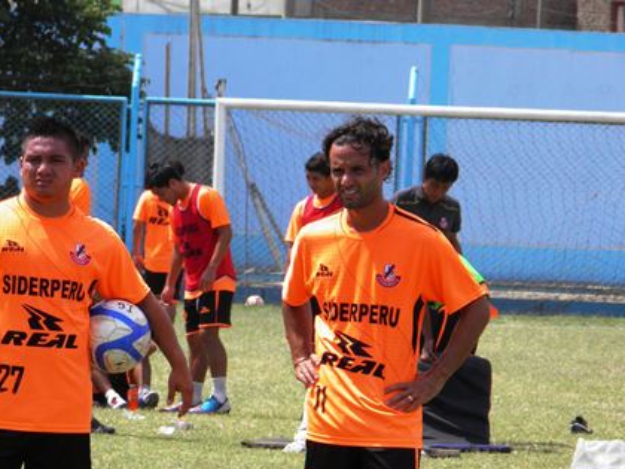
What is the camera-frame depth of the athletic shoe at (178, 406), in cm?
5800.0
